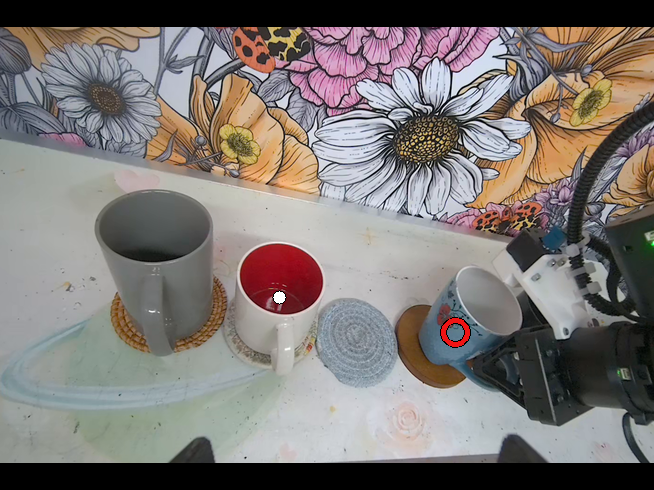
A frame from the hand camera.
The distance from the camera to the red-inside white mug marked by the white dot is 14.3 inches.
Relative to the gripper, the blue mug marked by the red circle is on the right.
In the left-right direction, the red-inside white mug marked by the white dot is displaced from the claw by 3.4 inches to the left.
